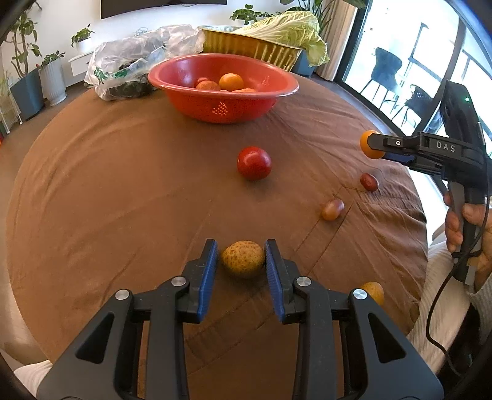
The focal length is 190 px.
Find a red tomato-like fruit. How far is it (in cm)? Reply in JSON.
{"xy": [254, 163], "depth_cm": 15.5}
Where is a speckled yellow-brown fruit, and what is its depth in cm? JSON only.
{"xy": [242, 259], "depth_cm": 10.8}
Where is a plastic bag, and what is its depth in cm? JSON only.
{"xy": [129, 67], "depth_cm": 19.0}
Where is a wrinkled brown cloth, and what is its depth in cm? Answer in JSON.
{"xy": [123, 184], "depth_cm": 14.9}
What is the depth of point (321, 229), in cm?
15.1
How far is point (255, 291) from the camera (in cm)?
11.5
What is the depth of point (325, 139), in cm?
23.9
